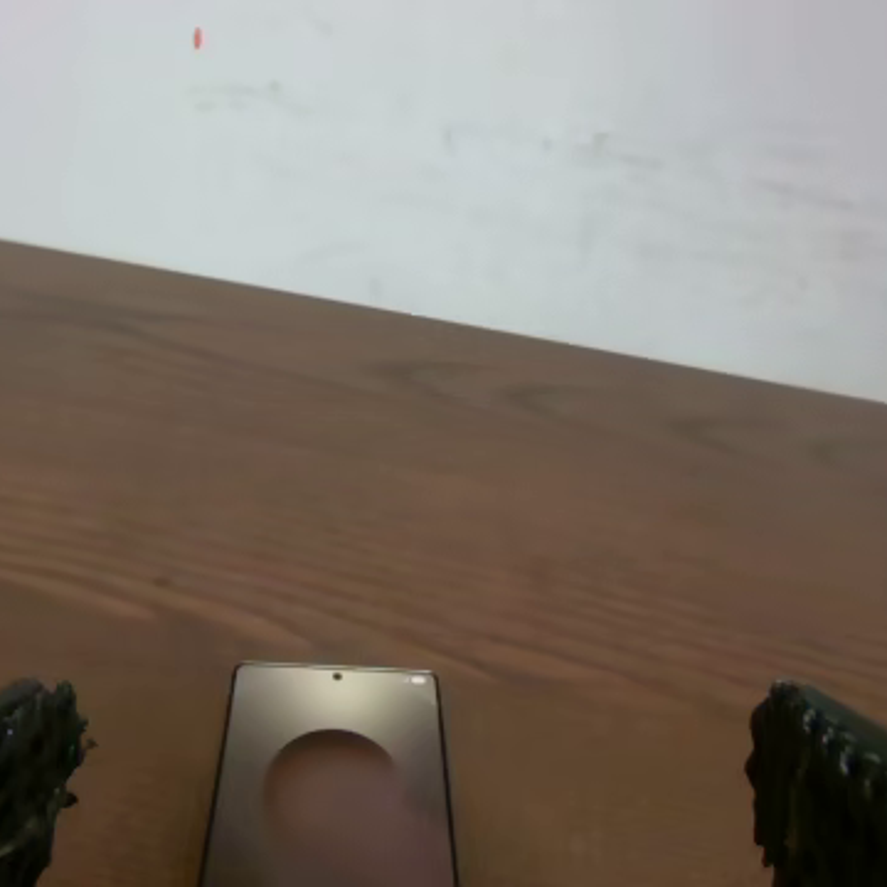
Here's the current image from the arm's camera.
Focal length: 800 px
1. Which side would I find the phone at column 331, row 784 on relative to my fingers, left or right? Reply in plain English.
The phone at column 331, row 784 lies to the gripper's left.
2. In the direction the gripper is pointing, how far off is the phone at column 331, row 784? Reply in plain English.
The forward offset of the phone at column 331, row 784 from the gripper's fingertips along the approach axis is 0.121 m.
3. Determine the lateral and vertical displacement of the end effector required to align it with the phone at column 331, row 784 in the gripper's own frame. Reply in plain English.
To line the gripper up with the phone at column 331, row 784 in its own frame, it should move 0.029 m left and 0.150 m down.
